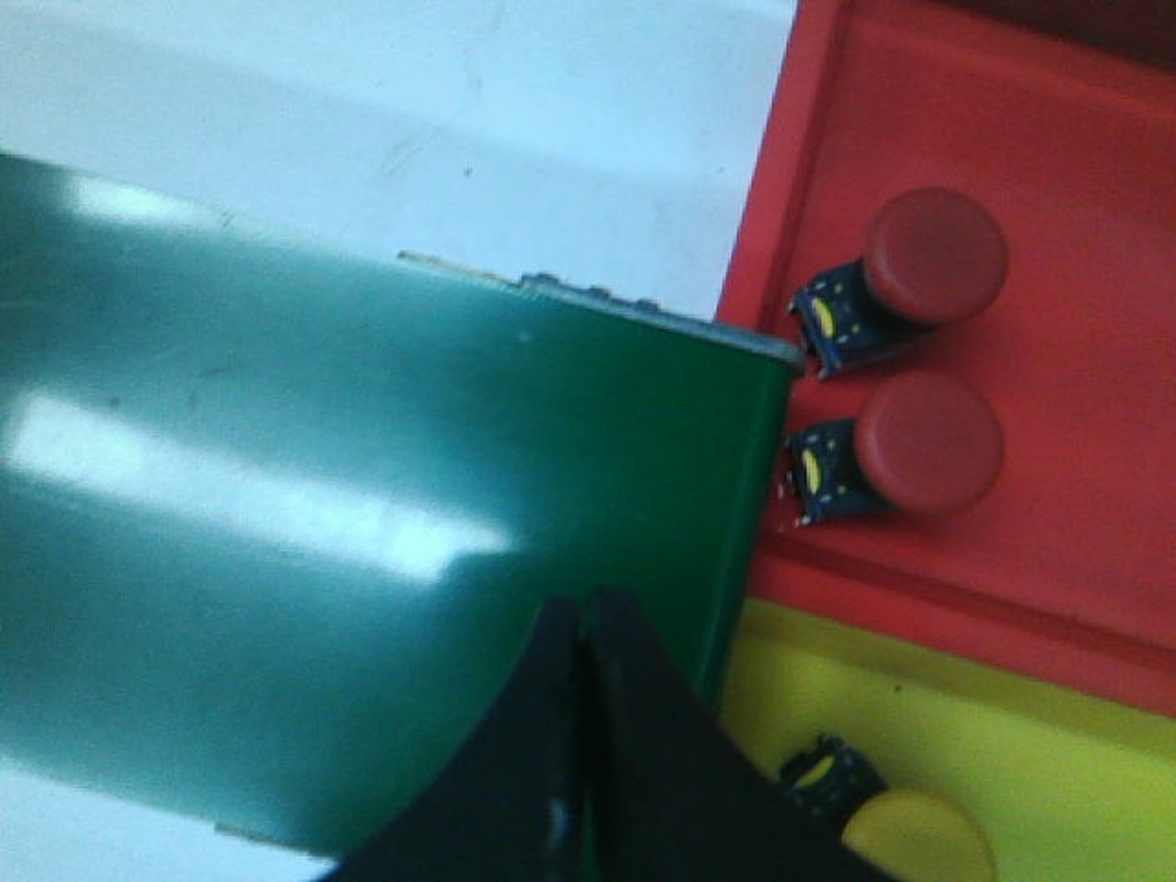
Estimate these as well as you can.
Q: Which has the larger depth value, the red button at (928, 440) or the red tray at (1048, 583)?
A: The farther one is the red tray.
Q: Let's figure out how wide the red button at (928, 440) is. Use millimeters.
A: Somewhere near 37 mm.
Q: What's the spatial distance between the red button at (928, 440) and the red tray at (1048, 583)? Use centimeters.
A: It's about 10.8 cm.
